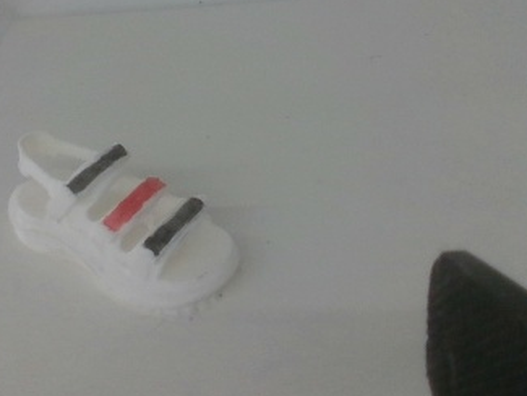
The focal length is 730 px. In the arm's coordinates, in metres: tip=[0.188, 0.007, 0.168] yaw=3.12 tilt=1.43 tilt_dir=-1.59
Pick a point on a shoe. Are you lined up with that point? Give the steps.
Shoe: at (127, 224)
Spot straight below the gripper: below the image
Offset right in the image ≈ -0.043 m
Offset up in the image ≈ 0.185 m
Image right, in the arm's axes = (cos(yaw), sin(yaw)) = (cos(3.12), sin(3.12)) = (-1.000, 0.022)
Image up, in the arm's axes = (-sin(yaw), cos(yaw)) = (-0.022, -1.000)
Move = offset right * image right + offset up * image up = -0.043 * (-1.000, 0.022) + 0.185 * (-0.022, -1.000) = (0.039, -0.186) m
Goal = tip + move = (0.188, 0.007) + (0.039, -0.186) = (0.227, -0.179) m
Length of the move = sqrt(0.039^2 + (-0.186)^2) = 0.190 m
Lined up (within 0.02 m)? 0.190 >= 0.02, so no
